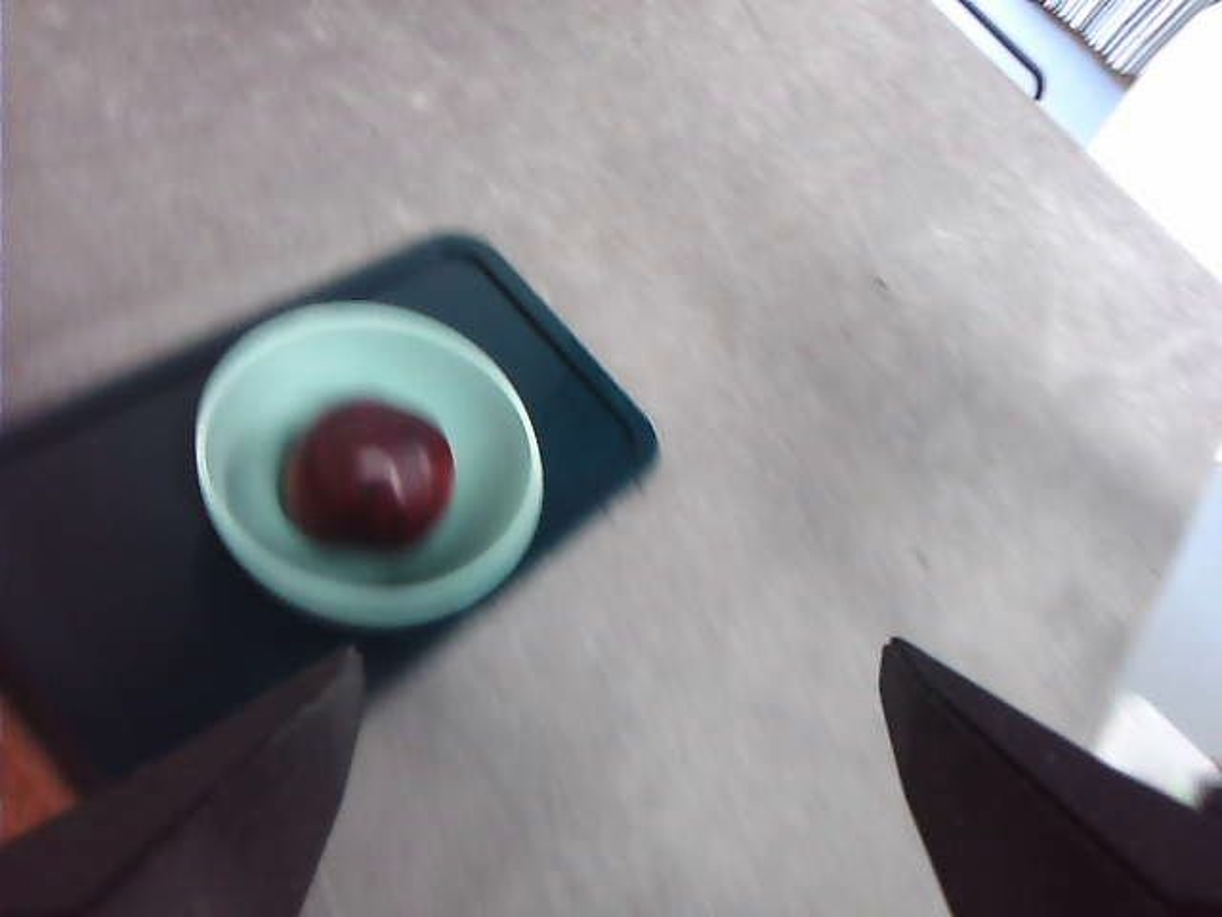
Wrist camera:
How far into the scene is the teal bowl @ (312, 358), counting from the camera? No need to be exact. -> About 34 centimetres from the camera.
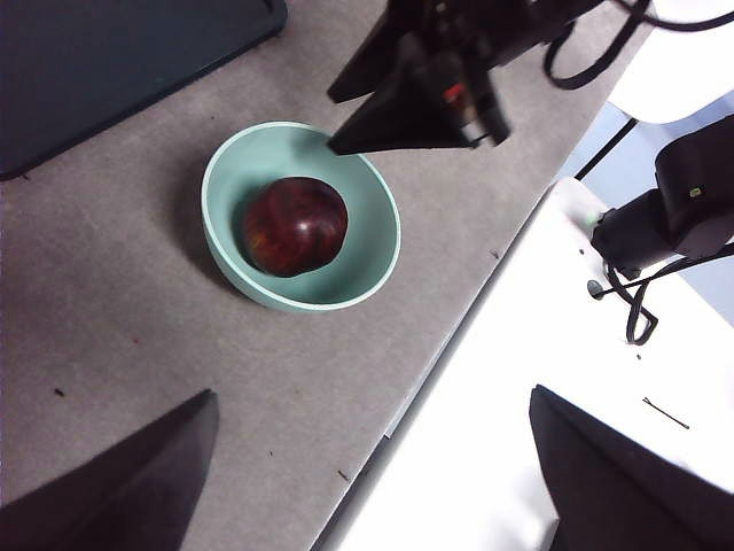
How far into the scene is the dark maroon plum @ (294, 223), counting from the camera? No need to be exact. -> About 29 centimetres from the camera.
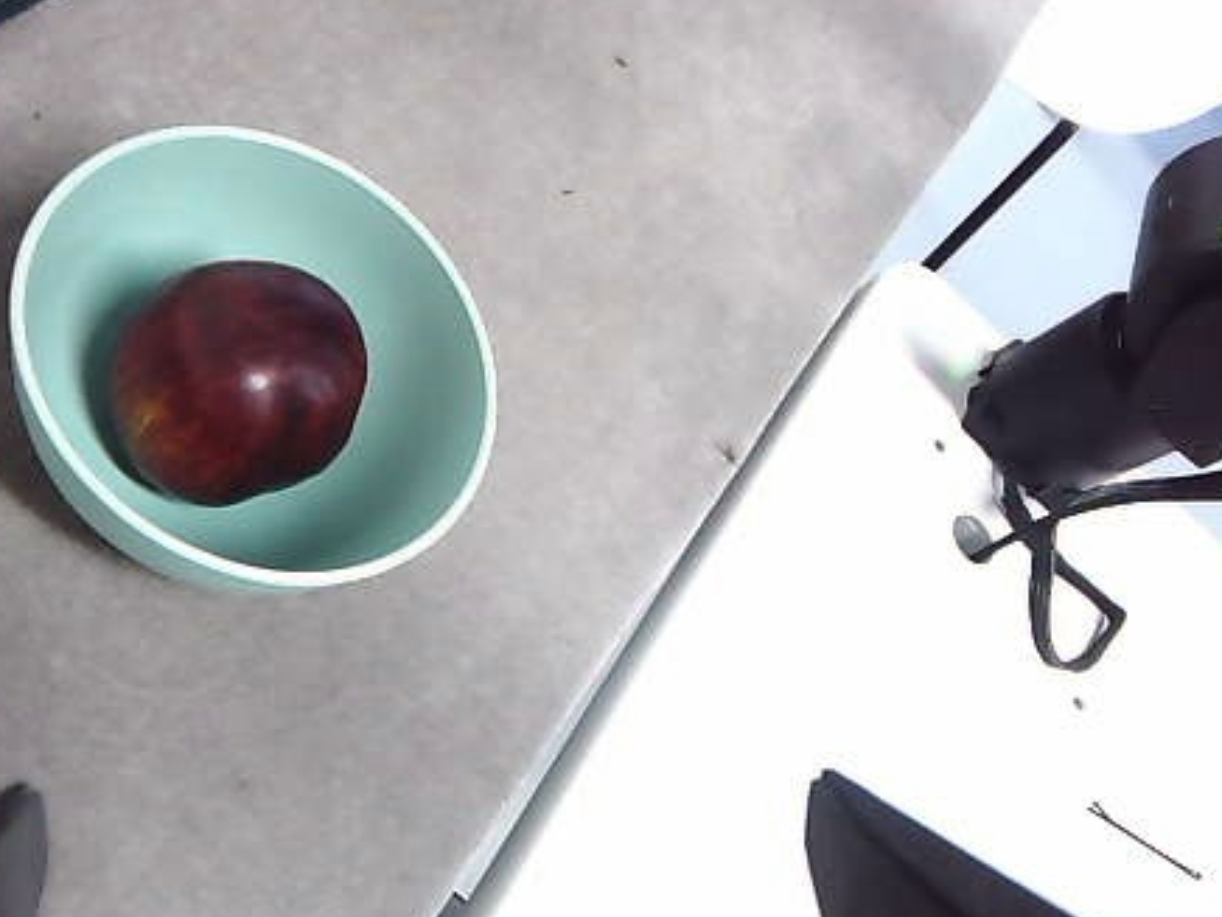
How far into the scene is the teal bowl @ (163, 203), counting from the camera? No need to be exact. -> About 33 centimetres from the camera.
